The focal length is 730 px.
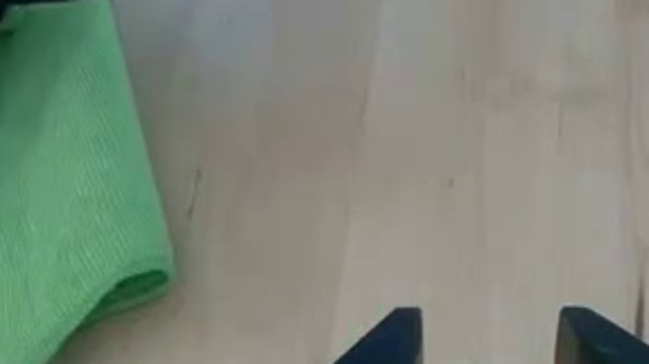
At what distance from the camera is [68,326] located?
25.4 cm

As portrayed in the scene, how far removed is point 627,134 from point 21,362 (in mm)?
219

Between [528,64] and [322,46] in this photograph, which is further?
[322,46]

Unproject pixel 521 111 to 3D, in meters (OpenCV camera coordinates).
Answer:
(0.071, -0.025, 0.259)

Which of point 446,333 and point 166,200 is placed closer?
point 446,333

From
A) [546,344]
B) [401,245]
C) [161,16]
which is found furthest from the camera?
[161,16]

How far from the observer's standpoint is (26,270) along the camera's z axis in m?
0.27

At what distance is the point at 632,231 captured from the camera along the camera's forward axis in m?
0.22

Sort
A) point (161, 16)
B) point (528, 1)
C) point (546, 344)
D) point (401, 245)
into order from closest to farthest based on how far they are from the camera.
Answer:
point (546, 344) < point (401, 245) < point (528, 1) < point (161, 16)

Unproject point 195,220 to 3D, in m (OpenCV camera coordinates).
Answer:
(-0.048, 0.015, 0.285)

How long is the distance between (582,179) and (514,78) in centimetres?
5.2

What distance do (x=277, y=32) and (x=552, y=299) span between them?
0.558ft

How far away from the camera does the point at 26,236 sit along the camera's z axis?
278 mm

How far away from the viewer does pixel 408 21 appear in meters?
0.30

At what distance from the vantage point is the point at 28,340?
0.26 metres

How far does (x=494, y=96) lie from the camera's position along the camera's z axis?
26.7 centimetres

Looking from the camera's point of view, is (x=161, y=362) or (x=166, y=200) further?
(x=166, y=200)

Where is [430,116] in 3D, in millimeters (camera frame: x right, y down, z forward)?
(40, -24, 272)

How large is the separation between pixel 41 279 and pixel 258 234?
0.07 metres

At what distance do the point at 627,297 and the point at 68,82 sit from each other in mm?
224

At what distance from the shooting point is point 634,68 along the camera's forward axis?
252 mm

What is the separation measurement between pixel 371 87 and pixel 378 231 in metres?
0.07

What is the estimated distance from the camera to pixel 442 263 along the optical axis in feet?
0.79
